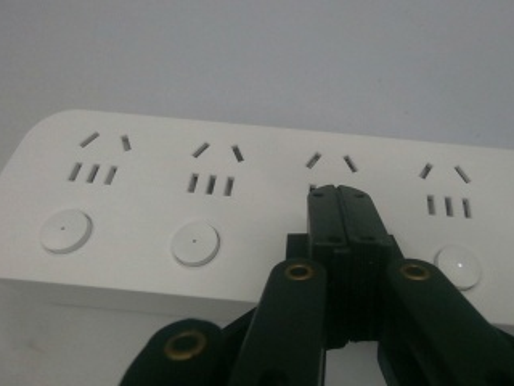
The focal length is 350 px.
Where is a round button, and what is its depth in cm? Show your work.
Location: (68, 227)
Opposite edges: (40, 231), (90, 231)
Size in the image = 90 - 40 = 50 px
Actual size ≈ 1.6 cm
Depth = focal length · actual size / size in the image = 350 · 1.6 / 50 = 11.2 cm
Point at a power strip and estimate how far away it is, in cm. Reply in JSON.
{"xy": [143, 208], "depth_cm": 11.7}
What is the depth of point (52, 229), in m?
0.110
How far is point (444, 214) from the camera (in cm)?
12.1
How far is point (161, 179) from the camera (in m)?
0.123
